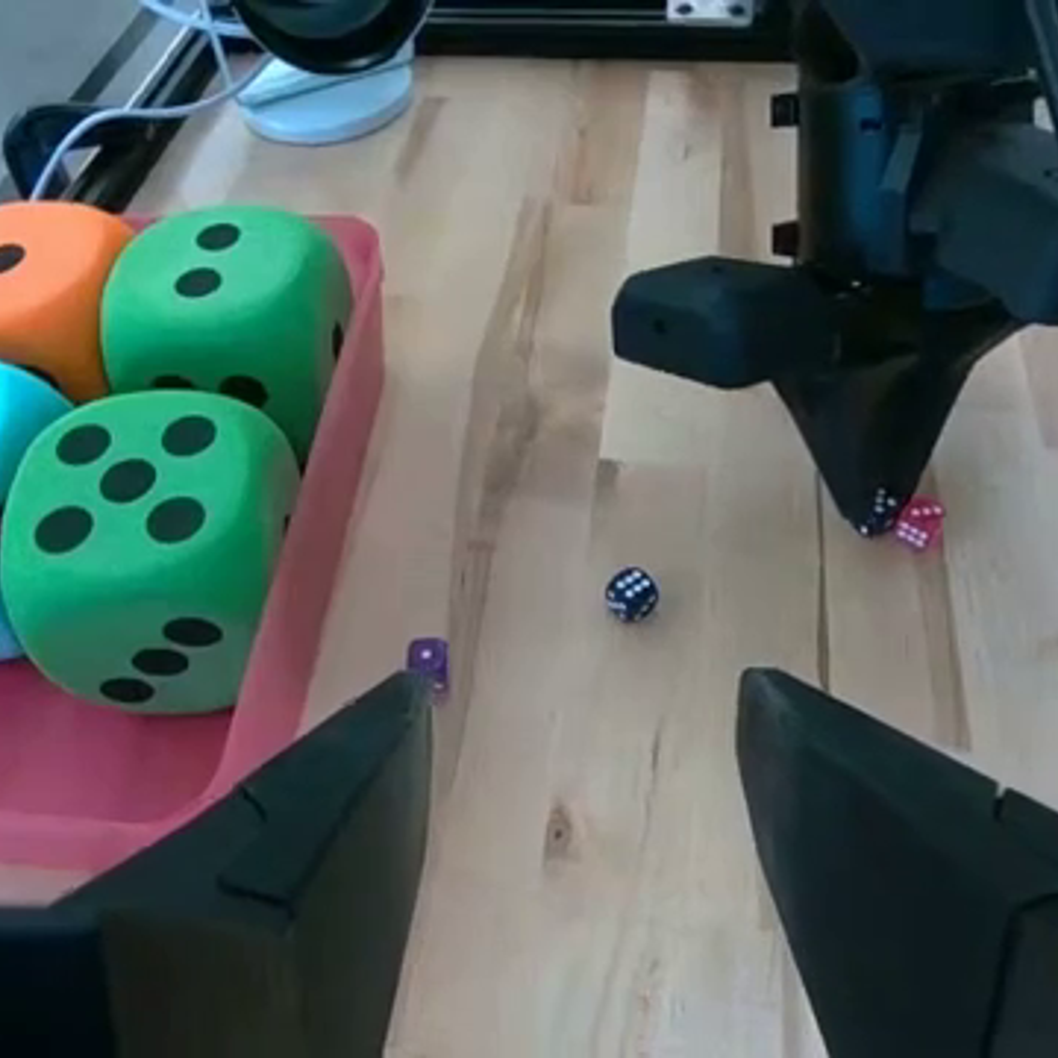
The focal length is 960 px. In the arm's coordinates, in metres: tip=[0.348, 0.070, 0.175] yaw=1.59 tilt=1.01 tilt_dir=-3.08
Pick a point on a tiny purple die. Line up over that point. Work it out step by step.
Tiny purple die: at (630, 592)
Going straight down, the gripper lands at: (592, 1031)
Error right in the image ≈ 0.021 m
Error up in the image ≈ 0.135 m
Image right, in the arm's axes = (cos(yaw), sin(yaw)) = (cos(1.59), sin(1.59)) = (-0.019, 1.000)
Image up, in the arm's axes = (-sin(yaw), cos(yaw)) = (-1.000, -0.019)
Move = error right * image right + error up * image up = 0.021 * (-0.019, 1.000) + 0.135 * (-1.000, -0.019) = (-0.135, 0.018) m
Goal = tip + move = (0.348, 0.070) + (-0.135, 0.018) = (0.213, 0.088) m
Distance to move = sqrt((-0.135)^2 + 0.018^2) = 0.136 m
Lined up already (within 0.02 m)? 0.136 >= 0.02, so no
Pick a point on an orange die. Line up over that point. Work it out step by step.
Orange die: at (4, 280)
Going straight down, the gripper lands at: (592, 1031)
Error right in the image ≈ -0.202 m
Error up in the image ≈ 0.233 m
Image right, in the arm's axes = (cos(yaw), sin(yaw)) = (cos(1.59), sin(1.59)) = (-0.019, 1.000)
Image up, in the arm's axes = (-sin(yaw), cos(yaw)) = (-1.000, -0.019)
Move = error right * image right + error up * image up = -0.202 * (-0.019, 1.000) + 0.233 * (-1.000, -0.019) = (-0.229, -0.206) m
Goal = tip + move = (0.348, 0.070) + (-0.229, -0.206) = (0.119, -0.136) m
Distance to move = sqrt((-0.229)^2 + (-0.206)^2) = 0.308 m
Lined up already (within 0.02 m)? 0.308 >= 0.02, so no
